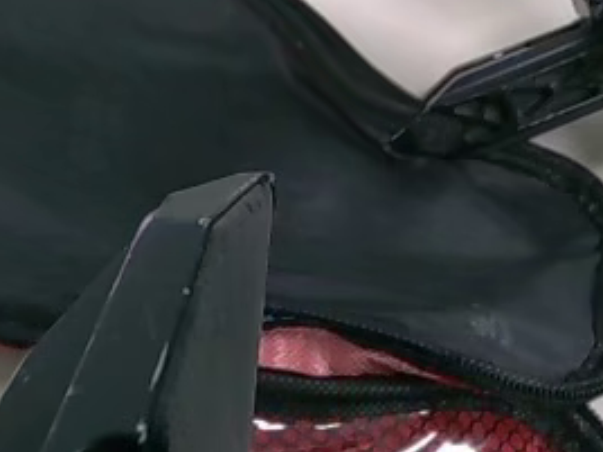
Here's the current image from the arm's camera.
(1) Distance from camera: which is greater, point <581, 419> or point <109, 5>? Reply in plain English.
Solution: I think point <109, 5>.
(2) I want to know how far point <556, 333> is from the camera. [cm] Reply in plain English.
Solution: I'd estimate 25.4 cm.
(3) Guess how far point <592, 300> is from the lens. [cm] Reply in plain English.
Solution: About 26.6 cm.
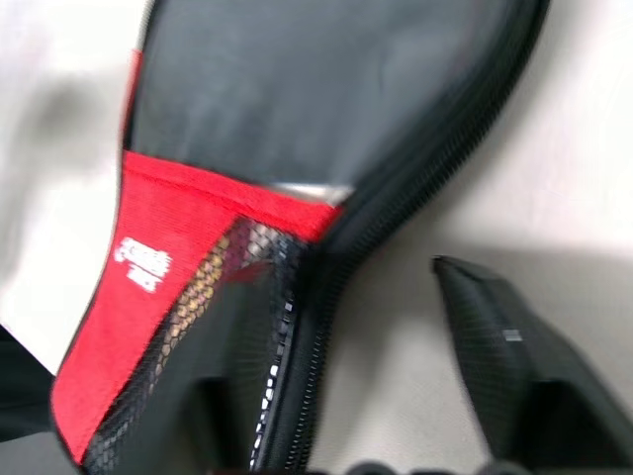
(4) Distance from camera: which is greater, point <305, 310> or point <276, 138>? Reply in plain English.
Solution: I think point <276, 138>.
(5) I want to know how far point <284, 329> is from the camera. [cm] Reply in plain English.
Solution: I'd estimate 11.0 cm.
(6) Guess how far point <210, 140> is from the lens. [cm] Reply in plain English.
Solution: About 16.0 cm.
